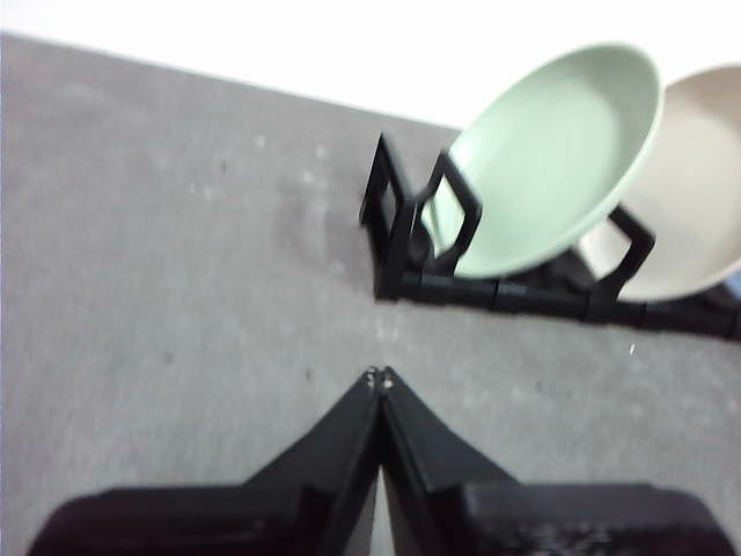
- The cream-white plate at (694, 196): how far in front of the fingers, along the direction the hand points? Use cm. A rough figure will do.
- Depth-wise, along the approach, the cream-white plate at (694, 196) lies in front of the fingers by 29 cm.
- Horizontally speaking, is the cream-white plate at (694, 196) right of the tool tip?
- yes
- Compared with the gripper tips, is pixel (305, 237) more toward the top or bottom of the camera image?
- Pixel (305, 237) is nearer the top of the camera image than the gripper tips.
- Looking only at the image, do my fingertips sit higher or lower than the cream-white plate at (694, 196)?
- The fingertips are lower in the image.
